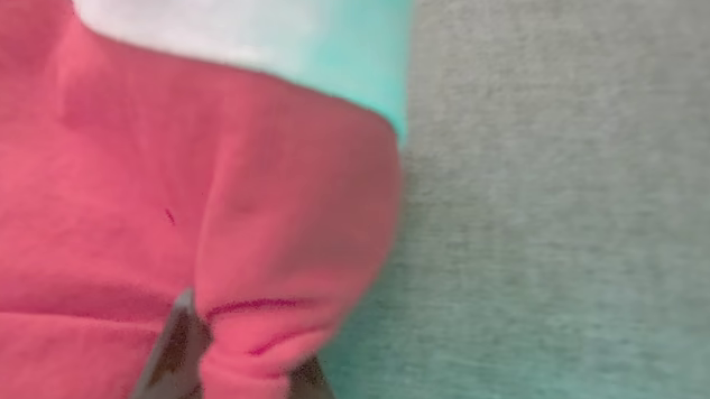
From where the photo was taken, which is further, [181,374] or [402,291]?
[402,291]

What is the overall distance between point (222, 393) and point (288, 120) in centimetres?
3.8

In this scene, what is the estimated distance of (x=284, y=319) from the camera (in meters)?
0.078

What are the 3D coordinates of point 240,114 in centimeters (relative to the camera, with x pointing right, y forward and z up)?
(-1.6, 7.9, 1.2)

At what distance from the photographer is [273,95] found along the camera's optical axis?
0.078 m

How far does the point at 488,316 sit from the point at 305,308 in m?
0.038

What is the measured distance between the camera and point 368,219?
0.273 feet

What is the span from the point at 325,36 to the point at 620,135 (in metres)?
0.073

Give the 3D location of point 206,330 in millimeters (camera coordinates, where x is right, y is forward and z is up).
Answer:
(-22, 81, -20)

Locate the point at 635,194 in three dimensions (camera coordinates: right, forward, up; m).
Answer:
(0.051, 0.116, 0.000)

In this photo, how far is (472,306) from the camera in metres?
0.104

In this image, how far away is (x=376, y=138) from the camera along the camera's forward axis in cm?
8.2

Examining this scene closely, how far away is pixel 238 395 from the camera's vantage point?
6.8 centimetres

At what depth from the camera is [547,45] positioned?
147mm

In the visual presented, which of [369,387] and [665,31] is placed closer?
[369,387]

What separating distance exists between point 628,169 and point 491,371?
5.0cm

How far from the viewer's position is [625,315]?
0.101 metres

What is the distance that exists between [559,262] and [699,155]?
37mm

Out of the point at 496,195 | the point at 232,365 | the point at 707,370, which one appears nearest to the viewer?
the point at 232,365

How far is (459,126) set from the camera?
0.132m

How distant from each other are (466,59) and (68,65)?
0.093m

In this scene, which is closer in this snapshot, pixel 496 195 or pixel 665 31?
pixel 496 195

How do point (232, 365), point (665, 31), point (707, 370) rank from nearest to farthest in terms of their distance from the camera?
point (232, 365)
point (707, 370)
point (665, 31)
